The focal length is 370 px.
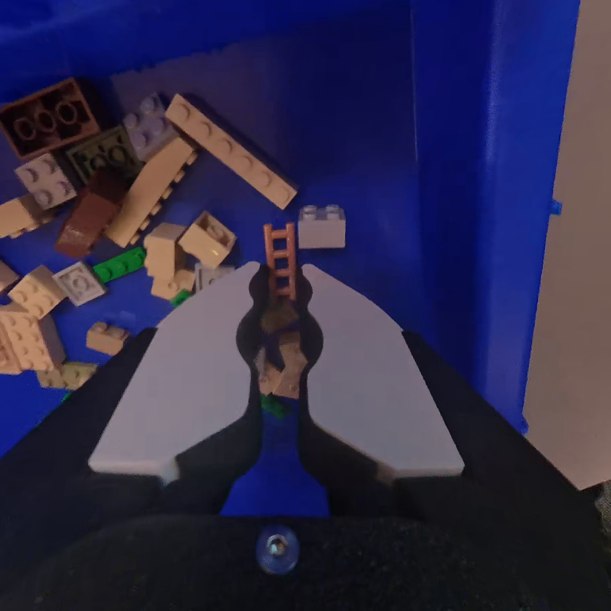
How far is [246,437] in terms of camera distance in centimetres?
7.1

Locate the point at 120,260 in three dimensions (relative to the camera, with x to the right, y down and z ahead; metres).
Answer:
(-0.075, -0.019, 0.144)

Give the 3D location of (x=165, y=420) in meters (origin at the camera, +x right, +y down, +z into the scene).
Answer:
(-0.027, 0.022, 0.069)

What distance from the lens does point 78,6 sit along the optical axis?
68 mm

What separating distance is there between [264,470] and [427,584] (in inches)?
6.68

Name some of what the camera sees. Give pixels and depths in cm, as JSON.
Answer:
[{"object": "long tan plate", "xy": [230, 150], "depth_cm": 11.5}, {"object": "red-brown slope", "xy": [90, 217], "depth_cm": 11.8}, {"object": "small brown ladder", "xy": [280, 259], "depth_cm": 14.1}, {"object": "blue bin", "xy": [463, 93], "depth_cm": 8.8}, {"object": "dark brown brick", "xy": [49, 117], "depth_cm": 11.4}, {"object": "grey brick", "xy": [321, 227], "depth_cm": 12.4}]

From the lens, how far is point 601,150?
0.420 feet

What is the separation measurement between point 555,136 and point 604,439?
180 mm

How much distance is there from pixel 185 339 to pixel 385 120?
3.71 inches

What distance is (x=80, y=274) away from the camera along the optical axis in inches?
5.79

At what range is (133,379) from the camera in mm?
77

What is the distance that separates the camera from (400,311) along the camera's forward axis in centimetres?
15.8

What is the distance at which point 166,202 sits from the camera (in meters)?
0.14

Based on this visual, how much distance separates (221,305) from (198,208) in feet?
0.18

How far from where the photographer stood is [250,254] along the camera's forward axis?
145 mm
